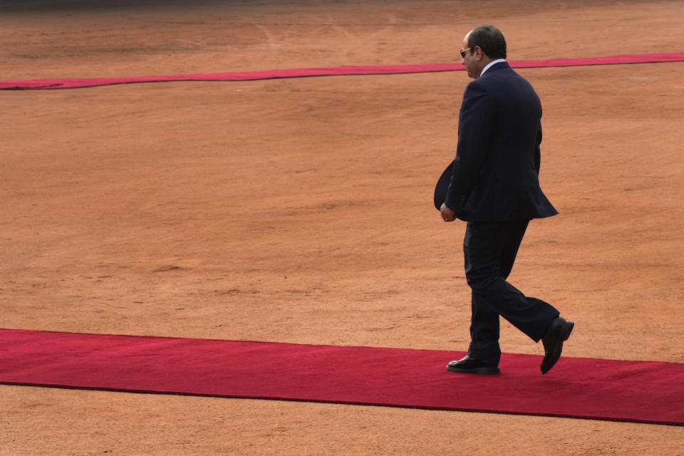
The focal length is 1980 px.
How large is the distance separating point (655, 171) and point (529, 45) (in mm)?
24570

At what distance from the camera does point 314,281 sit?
1522 centimetres

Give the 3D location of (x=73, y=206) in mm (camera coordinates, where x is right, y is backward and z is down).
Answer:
(-2870, -21156, -233)

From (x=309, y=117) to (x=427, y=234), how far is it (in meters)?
13.1

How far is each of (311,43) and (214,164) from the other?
25.2 metres

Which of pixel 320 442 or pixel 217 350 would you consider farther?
pixel 217 350

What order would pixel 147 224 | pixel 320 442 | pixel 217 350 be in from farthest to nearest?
1. pixel 147 224
2. pixel 217 350
3. pixel 320 442

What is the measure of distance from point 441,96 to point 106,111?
5.71 m

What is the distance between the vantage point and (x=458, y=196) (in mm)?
10062

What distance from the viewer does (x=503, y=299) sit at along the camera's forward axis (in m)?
10.0

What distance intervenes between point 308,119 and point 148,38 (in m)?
22.5

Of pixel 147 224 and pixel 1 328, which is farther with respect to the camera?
pixel 147 224

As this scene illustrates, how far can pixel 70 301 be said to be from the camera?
14320mm

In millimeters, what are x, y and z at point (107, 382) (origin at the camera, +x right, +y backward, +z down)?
(-1259, -10633, 830)

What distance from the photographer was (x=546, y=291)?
14141mm

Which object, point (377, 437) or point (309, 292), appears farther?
point (309, 292)

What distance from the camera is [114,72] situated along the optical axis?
42375 mm

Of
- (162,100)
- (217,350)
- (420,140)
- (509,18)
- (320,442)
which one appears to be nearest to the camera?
(320,442)

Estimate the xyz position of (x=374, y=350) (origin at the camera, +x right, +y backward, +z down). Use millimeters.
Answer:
(189, -11523, 716)

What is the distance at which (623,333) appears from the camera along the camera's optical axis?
39.6 feet

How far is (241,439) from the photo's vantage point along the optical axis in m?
9.14

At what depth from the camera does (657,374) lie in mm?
10391

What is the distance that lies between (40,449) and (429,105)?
934 inches
